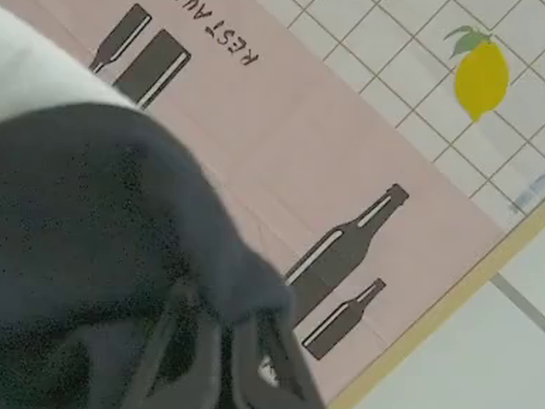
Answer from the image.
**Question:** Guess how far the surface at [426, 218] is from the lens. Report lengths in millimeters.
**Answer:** Close to 717 millimeters.

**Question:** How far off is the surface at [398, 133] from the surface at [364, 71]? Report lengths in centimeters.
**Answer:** About 7.2 centimeters apart.

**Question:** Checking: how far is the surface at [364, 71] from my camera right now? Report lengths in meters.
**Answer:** 0.721 meters, roughly.

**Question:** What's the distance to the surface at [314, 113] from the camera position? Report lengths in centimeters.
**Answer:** It's about 72.6 centimeters away.

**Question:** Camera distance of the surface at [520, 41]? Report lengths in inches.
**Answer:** 27.8 inches, roughly.

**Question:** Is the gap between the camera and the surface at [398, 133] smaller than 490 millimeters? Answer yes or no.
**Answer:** no

